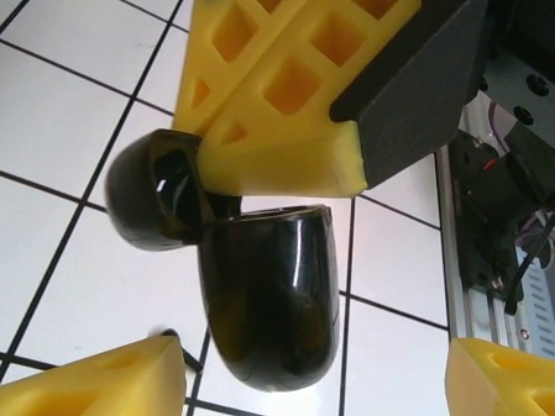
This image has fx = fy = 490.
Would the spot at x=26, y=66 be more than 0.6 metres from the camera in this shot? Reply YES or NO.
NO.
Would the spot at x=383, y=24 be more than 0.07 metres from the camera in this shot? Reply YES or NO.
YES.
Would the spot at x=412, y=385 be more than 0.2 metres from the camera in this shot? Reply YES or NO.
YES.
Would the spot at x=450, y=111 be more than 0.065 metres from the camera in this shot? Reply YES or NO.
YES.
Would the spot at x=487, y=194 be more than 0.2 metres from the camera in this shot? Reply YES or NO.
YES.
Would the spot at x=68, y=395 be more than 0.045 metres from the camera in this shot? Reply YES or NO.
YES.
